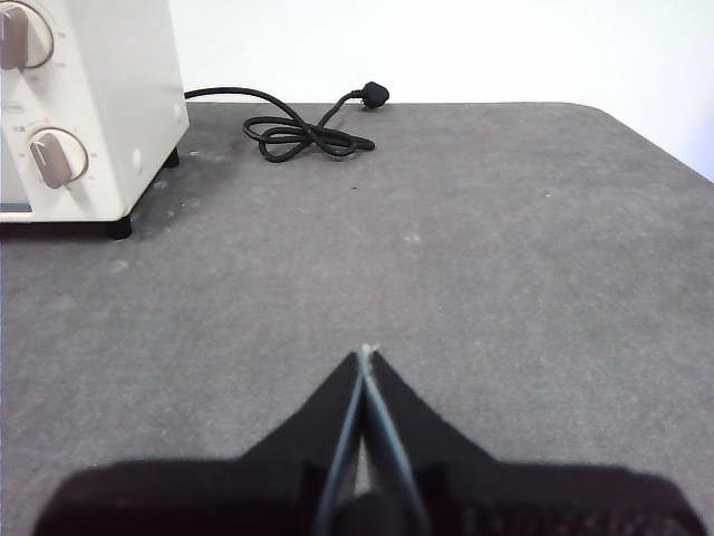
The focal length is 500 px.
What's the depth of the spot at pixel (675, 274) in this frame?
38.8 cm
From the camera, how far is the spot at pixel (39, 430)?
24.9 cm
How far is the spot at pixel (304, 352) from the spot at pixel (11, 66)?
24.0 cm
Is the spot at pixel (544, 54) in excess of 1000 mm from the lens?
no
